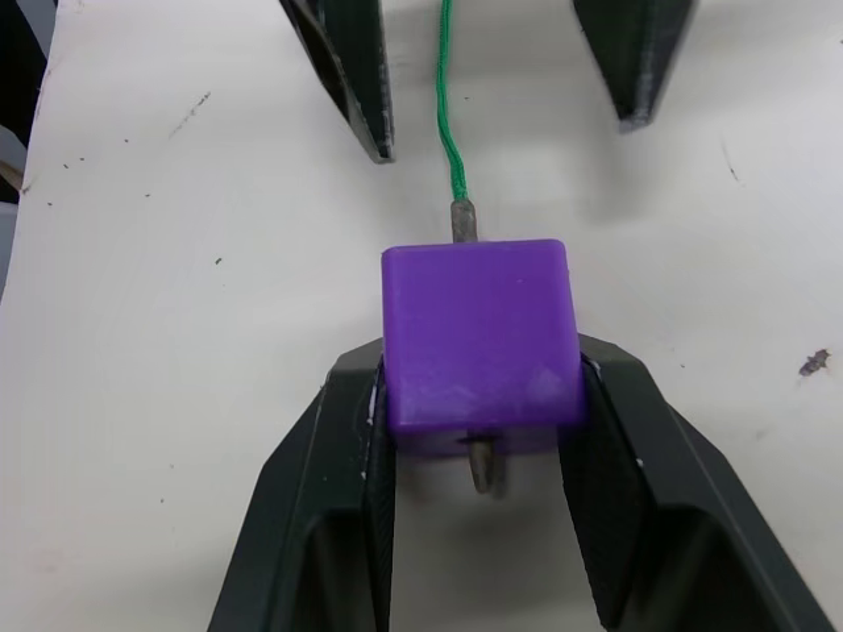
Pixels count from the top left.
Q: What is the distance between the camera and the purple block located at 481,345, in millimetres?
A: 75 mm
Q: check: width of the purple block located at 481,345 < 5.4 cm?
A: Yes
